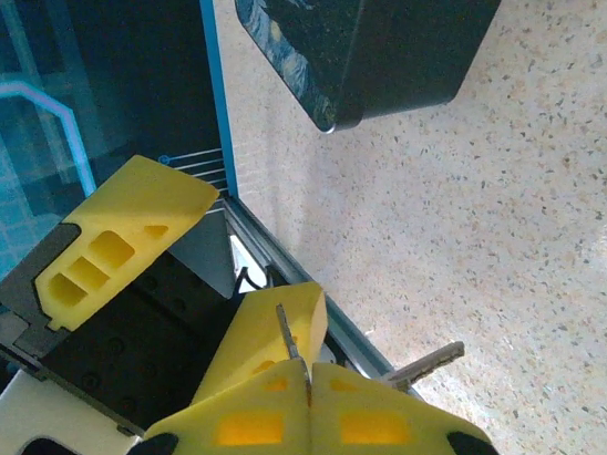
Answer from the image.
Question: Okay, the spot at pixel [318, 91] versus the spot at pixel [127, 237]: which one's closer to the camera?
Answer: The spot at pixel [127, 237].

Question: From where the camera sits, does the spot at pixel [168, 61] lie nearer than the spot at pixel [407, 223]? Answer yes or no.
Answer: No.

Question: Distance from camera to the spot at pixel [378, 375] minus distance to the spot at pixel [284, 371]: what is it?
Answer: Approx. 11.9 inches.

Question: So how far away from us is the spot at pixel [287, 247] in this picture?
Answer: Approx. 20.8 inches.

